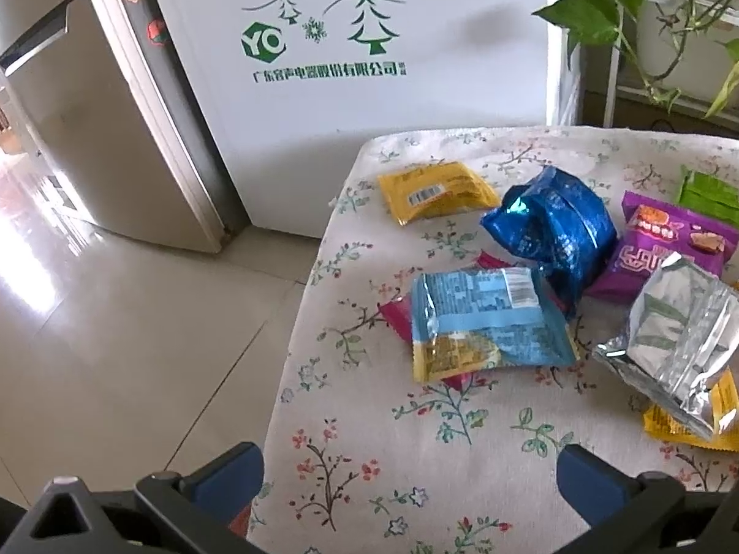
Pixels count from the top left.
**In camera-relative terms, what left/right, up/down and forward/back movement carries the purple packet @ [660, 227] to the position of the yellow packet @ [428, 191]? Give it in cm.**
15.0 centimeters left / 3.9 centimeters up / 7.4 centimeters forward

**Moving the purple packet @ [660, 227] so it sits at the white fridge @ [316, 42]: farther from the camera, or closer to the camera?**
farther

**Which way in the image, up or down, should the robot move the white fridge @ [316, 42] to put it at the yellow packet @ [428, 191]?**
down

**To end up at the white fridge @ [316, 42], should the dark blue foil bag @ [554, 221] be nudged left or right?**
left

**To reach the dark blue foil bag @ [554, 221], which vertical direction in the picture must the white fridge @ [316, 42] travel?**
down

